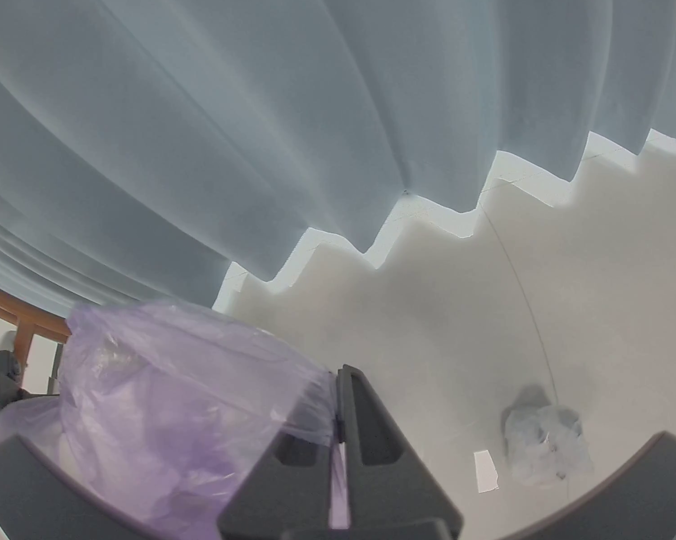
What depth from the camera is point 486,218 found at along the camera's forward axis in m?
0.32

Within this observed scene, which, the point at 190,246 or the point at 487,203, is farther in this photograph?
the point at 190,246

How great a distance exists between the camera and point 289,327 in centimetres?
41.1

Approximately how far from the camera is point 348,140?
0.785 feet

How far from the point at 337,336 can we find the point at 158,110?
397mm

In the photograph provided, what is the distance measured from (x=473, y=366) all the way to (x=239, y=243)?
0.39m

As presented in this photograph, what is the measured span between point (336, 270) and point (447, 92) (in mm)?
312

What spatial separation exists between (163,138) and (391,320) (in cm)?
39.1

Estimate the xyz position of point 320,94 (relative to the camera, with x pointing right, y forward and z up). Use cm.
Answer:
(-1.7, 19.1, 17.0)

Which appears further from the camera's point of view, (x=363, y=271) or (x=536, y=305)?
(x=363, y=271)

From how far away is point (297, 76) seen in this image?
0.548 ft

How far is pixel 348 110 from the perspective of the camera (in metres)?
0.22

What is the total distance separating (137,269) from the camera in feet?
1.16

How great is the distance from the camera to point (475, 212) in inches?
13.03

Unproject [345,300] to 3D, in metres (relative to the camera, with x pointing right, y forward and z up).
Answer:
(0.012, 0.383, -0.050)

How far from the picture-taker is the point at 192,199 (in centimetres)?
27.9

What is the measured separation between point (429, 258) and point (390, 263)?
61 millimetres

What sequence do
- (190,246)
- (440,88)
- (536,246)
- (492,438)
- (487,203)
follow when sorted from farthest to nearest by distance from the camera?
(190,246) → (487,203) → (536,246) → (492,438) → (440,88)

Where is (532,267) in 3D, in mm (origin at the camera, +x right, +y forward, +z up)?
(270, 267, 1)

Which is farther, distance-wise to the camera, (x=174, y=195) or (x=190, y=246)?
(x=190, y=246)

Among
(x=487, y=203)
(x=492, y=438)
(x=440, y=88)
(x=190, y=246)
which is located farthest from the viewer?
(x=190, y=246)

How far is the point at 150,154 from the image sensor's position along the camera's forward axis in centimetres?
21.5

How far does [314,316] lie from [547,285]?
1.177ft
